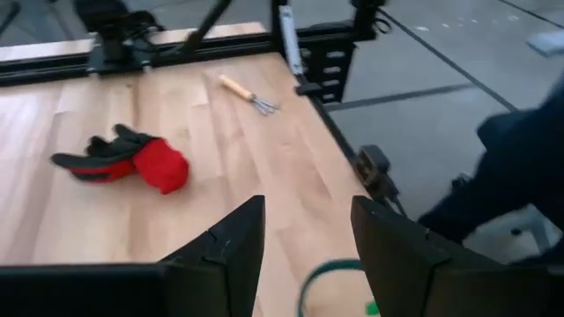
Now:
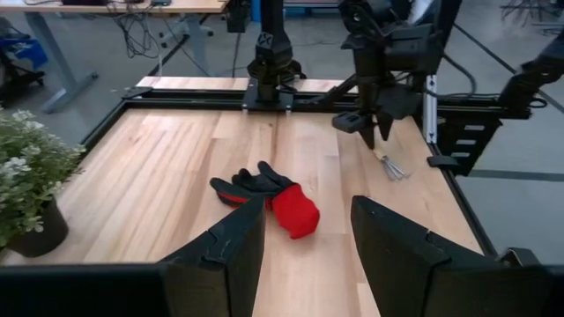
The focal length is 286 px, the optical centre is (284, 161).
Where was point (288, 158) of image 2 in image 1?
[154, 116]
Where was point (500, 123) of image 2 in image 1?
[354, 46]
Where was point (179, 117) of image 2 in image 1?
[5, 96]
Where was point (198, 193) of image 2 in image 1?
[47, 175]
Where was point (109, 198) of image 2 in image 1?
out of view
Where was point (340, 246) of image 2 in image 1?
[218, 188]
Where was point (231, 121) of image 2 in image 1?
[78, 89]
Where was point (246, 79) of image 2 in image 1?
[91, 40]
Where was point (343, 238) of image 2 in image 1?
[220, 181]
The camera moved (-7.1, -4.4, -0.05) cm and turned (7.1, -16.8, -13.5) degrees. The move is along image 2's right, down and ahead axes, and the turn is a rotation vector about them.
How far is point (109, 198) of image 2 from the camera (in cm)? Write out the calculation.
In image 1: out of view, so can't triangulate
Depth ≈ 50.6 cm
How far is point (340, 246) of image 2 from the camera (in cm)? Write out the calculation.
In image 1: (218, 188)
Lens distortion: small
Corrected for the turn = (218, 188) rotated by (-7.1, 16.8, 13.5) degrees = (293, 217)
Parallax in x = 293 - 340 = -47 px
Pixels from centre = 293 - 284 = 9 px
Depth = (focal length · move right - pixels from centre · move ahead) / parallax = (286 · (-7.1) - 9 · (-0.05)) / (-47) = (-2030.6 - (-0.45)) / (-47) = -2030.15 / (-47) = 43.2 cm
